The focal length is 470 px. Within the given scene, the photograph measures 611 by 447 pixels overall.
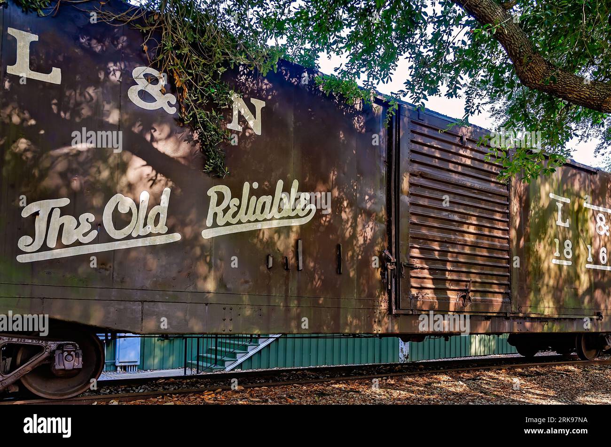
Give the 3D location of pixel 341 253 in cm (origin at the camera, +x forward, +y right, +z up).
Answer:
(573, 44, -36)

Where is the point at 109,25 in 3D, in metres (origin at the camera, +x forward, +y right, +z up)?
(4.45, -1.84, 1.86)

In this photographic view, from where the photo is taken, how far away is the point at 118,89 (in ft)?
14.6

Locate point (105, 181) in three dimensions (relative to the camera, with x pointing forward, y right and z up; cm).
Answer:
(430, -181, 38)

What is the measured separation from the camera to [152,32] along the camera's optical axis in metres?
4.70

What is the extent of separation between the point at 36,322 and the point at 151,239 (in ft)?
3.81

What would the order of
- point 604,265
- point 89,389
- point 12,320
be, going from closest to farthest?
point 12,320 < point 89,389 < point 604,265

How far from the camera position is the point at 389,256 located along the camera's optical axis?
20.1 ft

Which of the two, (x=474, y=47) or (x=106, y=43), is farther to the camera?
(x=474, y=47)

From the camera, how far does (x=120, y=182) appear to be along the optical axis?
4.37 m

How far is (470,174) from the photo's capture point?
7.11 metres

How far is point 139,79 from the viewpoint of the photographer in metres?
4.58

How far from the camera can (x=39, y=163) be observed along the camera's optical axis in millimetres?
4000

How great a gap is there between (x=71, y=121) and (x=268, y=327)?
9.07 feet

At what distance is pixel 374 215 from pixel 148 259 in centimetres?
298

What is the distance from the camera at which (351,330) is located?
562 centimetres

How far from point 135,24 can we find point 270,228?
2.43m

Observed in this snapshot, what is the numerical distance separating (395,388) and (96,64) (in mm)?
4856

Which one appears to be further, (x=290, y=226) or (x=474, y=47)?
(x=474, y=47)

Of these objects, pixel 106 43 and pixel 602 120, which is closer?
pixel 106 43

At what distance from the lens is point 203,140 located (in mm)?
4883

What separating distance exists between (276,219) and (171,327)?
5.28ft

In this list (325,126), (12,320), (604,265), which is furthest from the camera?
(604,265)
